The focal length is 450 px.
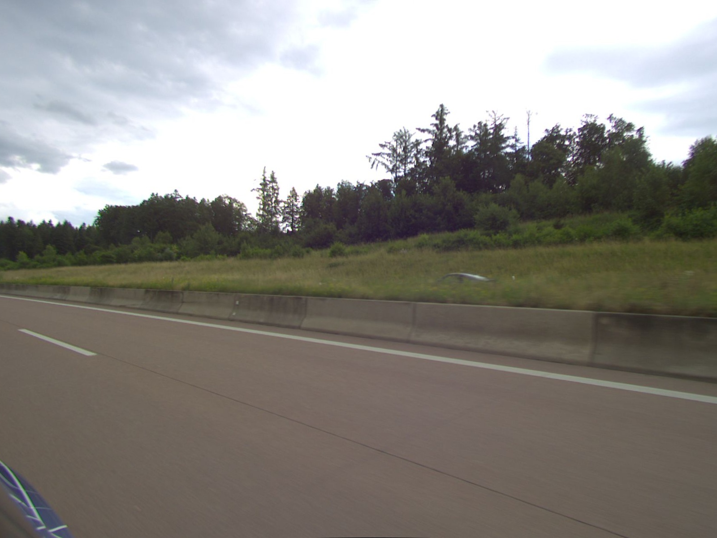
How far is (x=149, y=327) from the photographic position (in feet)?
42.5

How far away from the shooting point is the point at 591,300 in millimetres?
7225

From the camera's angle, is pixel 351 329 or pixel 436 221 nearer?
pixel 351 329

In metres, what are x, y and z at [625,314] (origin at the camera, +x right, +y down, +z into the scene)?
(3.96, 0.66, 6.47)

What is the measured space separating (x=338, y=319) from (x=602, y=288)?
18.7 ft

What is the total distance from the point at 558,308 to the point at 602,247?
102ft

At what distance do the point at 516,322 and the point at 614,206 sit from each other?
49.9 m

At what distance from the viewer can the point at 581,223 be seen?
4764 cm

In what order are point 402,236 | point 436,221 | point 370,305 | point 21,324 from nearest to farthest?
1. point 370,305
2. point 21,324
3. point 436,221
4. point 402,236

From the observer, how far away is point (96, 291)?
23.2 meters

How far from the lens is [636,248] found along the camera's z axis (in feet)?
105

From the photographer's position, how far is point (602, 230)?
3731cm

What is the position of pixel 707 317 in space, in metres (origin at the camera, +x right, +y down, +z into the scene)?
(4.68, 0.64, 5.81)

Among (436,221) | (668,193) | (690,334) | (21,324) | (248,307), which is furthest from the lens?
(436,221)

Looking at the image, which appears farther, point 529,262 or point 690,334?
point 529,262

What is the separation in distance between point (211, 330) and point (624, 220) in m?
44.3

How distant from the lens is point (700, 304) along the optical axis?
6.04 meters

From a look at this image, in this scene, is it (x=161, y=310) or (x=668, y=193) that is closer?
(x=161, y=310)

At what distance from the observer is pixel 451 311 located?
338 inches

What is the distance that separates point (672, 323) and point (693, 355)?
18.3 inches

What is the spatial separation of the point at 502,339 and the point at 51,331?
11.9 metres

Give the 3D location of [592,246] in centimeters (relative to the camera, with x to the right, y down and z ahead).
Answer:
(1853, -173, 3466)

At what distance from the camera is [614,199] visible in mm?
49602
